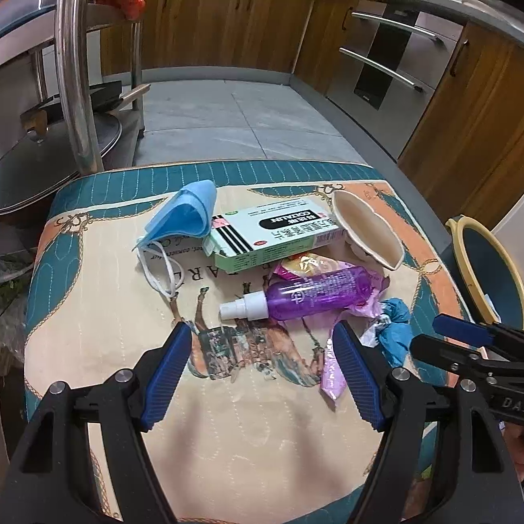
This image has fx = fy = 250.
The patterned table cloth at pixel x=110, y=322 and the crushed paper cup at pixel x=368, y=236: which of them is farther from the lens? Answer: Probably the crushed paper cup.
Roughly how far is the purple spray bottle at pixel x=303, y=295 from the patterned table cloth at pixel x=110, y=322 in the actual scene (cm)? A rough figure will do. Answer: Roughly 16 cm in a straight line.
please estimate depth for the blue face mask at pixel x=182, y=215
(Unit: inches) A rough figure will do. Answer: Estimated at 7 in.
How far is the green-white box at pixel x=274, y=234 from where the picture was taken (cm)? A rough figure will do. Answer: The depth is 21 cm.
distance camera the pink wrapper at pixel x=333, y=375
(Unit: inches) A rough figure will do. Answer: The depth is 7 in.
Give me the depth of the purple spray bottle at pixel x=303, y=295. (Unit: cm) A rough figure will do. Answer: It's 19 cm away.
